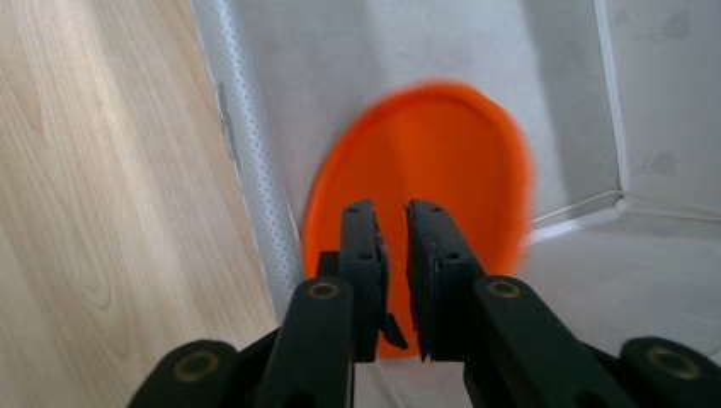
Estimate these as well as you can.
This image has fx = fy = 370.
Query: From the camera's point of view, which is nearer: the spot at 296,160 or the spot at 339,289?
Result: spot at 339,289
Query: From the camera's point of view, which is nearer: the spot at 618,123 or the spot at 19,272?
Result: spot at 19,272
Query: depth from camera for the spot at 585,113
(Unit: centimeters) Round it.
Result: 29
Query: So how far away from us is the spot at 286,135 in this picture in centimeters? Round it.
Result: 26
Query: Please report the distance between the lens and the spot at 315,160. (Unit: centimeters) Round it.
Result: 26
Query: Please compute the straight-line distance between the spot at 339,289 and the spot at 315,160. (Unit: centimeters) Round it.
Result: 20
